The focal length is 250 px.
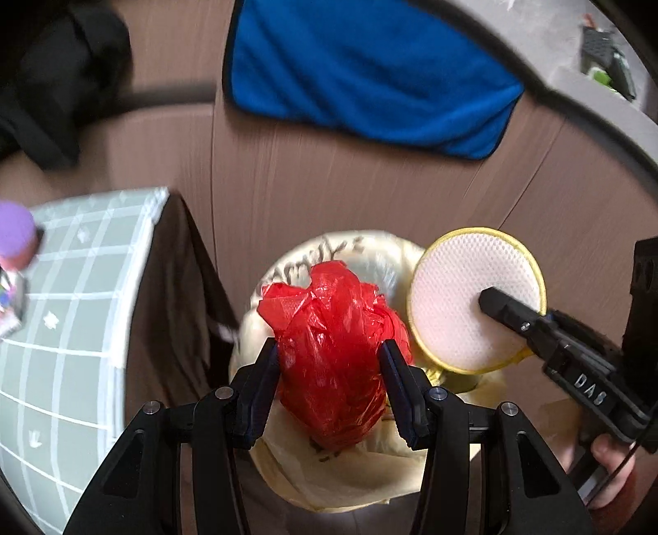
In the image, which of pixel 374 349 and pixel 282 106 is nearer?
pixel 374 349

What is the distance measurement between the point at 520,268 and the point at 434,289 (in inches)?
2.57

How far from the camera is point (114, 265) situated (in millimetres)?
156

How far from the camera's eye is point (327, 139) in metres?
0.245

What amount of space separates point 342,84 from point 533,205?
0.309m

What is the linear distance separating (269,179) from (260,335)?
191mm

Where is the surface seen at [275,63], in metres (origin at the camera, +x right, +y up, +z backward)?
(-0.048, 0.189, -0.160)

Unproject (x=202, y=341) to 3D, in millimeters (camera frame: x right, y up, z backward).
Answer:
(-150, -74, -264)

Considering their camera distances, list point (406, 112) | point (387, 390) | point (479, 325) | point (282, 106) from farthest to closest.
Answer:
point (406, 112)
point (282, 106)
point (479, 325)
point (387, 390)

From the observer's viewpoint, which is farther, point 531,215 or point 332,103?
point 531,215

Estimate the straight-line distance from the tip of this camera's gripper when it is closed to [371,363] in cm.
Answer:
2.6

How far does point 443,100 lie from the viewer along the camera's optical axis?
0.213 metres

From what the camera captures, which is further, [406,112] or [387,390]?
[406,112]

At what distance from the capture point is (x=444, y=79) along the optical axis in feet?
0.630

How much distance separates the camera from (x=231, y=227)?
30.5cm

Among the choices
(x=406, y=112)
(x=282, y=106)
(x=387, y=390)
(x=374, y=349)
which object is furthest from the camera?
(x=406, y=112)

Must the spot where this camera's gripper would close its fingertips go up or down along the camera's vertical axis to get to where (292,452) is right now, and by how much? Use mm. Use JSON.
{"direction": "down", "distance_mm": 61}

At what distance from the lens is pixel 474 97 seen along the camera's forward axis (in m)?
0.210

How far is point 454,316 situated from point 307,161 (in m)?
0.217

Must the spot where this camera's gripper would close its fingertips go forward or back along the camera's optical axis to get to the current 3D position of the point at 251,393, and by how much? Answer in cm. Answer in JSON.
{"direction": "back", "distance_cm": 5.4}

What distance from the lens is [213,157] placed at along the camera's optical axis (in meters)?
0.228

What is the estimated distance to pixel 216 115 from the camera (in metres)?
0.193

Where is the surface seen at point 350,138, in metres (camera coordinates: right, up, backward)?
(0.022, 0.154, -0.249)

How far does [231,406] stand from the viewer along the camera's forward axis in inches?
2.79

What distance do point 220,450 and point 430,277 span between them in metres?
0.166

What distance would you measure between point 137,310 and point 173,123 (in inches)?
7.25

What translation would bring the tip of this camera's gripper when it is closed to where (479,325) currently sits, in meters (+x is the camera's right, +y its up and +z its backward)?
(0.104, 0.002, -0.022)
